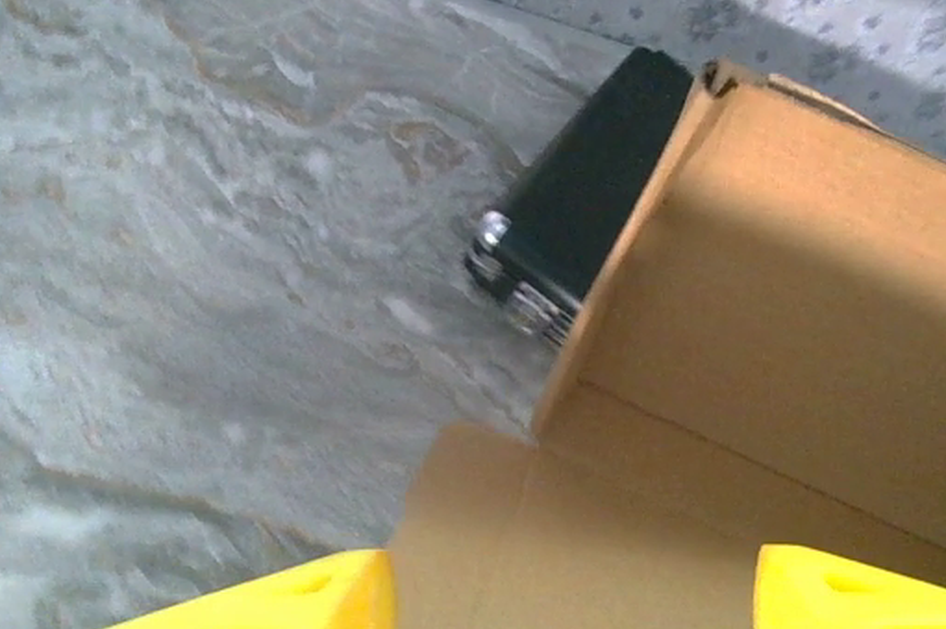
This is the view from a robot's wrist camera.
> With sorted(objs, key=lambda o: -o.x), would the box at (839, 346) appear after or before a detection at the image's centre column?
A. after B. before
B
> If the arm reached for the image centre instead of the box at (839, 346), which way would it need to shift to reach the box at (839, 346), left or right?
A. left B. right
B
